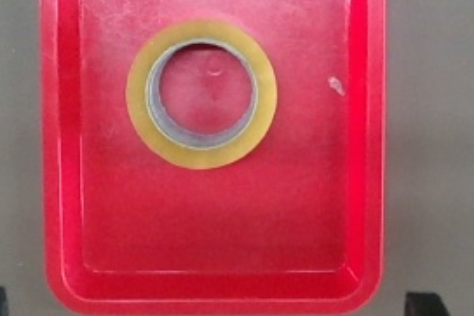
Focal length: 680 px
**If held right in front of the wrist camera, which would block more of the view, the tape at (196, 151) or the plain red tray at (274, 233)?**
the plain red tray

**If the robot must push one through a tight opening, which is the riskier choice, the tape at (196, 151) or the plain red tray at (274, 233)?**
the plain red tray

